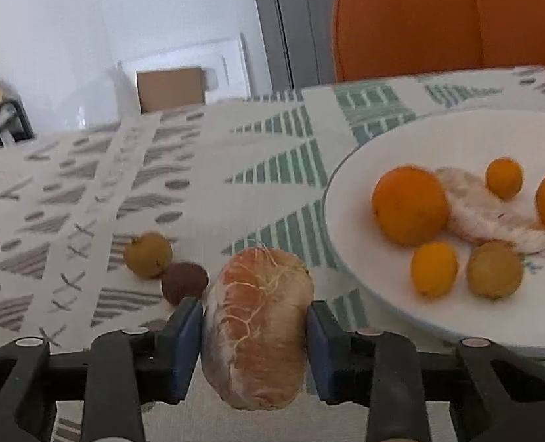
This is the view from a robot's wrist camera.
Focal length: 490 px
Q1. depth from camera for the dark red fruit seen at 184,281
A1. 24.8 cm.

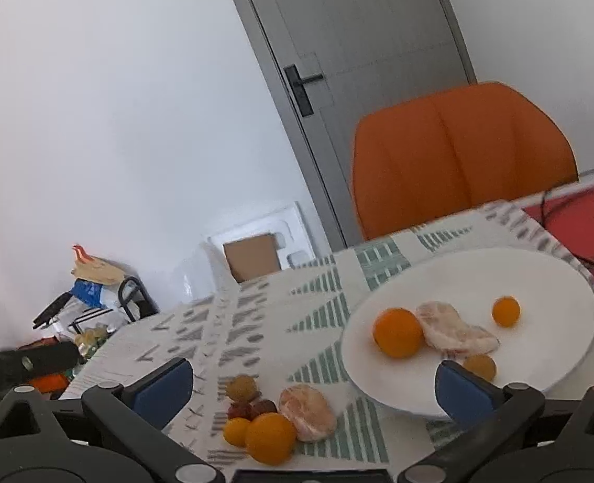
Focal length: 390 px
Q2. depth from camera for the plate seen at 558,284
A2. 26.5 cm.

